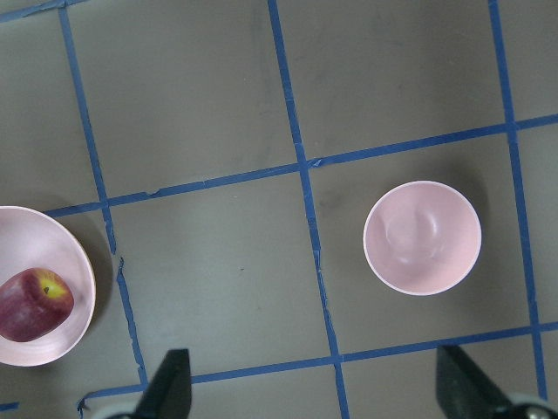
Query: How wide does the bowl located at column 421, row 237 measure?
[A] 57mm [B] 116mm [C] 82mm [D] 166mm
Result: B
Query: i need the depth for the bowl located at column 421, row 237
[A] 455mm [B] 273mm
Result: A
